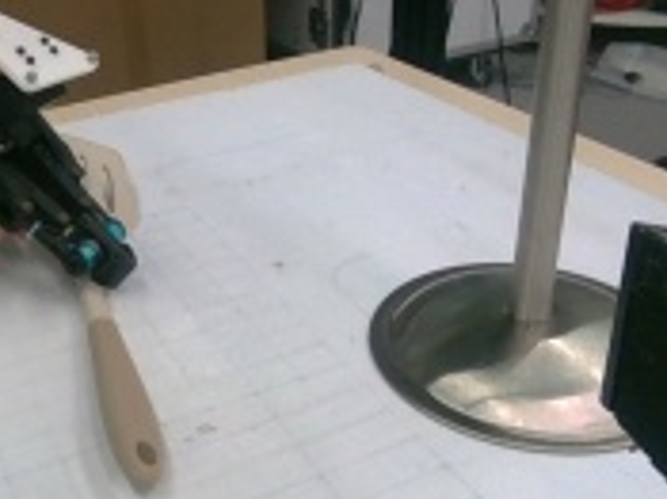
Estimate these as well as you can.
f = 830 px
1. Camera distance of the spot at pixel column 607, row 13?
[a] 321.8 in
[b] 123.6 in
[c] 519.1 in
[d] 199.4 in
b
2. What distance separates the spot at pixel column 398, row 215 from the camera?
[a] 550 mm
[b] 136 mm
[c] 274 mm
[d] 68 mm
a
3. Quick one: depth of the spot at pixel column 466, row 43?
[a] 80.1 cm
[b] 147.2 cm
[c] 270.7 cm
c
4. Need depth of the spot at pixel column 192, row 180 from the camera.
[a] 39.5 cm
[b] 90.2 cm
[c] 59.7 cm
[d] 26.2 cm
c
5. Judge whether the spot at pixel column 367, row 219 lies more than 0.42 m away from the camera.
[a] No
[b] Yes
b
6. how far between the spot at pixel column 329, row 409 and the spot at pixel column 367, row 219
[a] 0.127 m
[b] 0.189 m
b
